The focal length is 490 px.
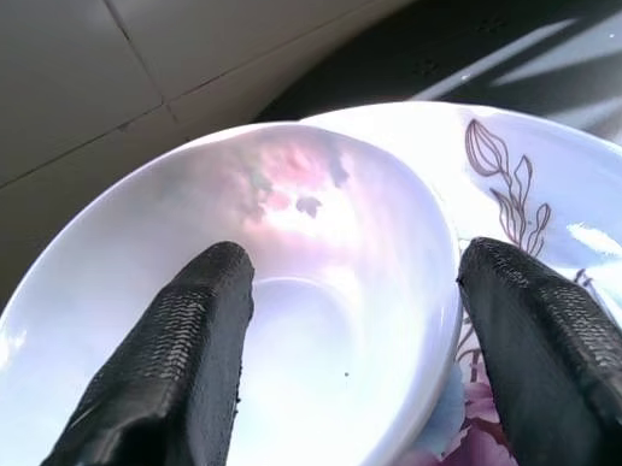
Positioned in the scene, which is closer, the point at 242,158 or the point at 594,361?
the point at 594,361

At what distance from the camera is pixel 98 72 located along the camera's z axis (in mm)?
285

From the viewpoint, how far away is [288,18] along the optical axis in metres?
0.316

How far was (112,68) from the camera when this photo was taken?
28.8cm

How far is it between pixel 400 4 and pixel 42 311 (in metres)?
0.308

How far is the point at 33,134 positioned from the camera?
0.954ft

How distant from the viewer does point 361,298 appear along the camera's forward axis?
6.31 inches

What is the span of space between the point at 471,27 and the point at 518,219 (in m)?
0.210

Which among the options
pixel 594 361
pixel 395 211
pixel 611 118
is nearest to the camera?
pixel 594 361

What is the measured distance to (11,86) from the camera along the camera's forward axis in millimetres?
270

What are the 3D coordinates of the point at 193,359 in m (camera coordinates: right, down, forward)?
(-0.015, 0.016, 0.062)

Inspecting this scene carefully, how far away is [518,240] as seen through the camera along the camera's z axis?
152 mm

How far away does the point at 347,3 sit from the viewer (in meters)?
0.327

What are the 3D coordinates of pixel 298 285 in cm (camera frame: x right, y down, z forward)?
(-0.4, 1.9, 17.5)

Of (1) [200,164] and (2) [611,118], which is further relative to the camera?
(2) [611,118]

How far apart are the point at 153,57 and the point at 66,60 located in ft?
0.157

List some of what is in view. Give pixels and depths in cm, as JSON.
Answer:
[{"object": "white bowl", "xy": [304, 363], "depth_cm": 15.9}, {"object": "flowered plate", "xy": [568, 231], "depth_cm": 14.4}]

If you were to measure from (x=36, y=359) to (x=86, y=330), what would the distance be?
0.053 ft
